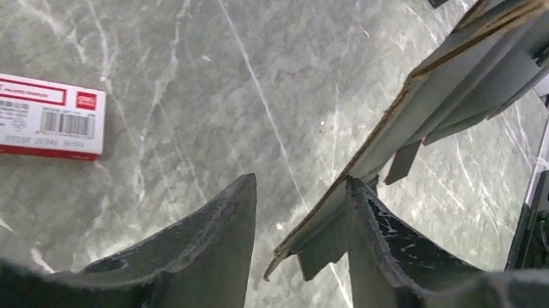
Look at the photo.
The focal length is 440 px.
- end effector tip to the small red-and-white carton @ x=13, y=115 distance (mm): 165
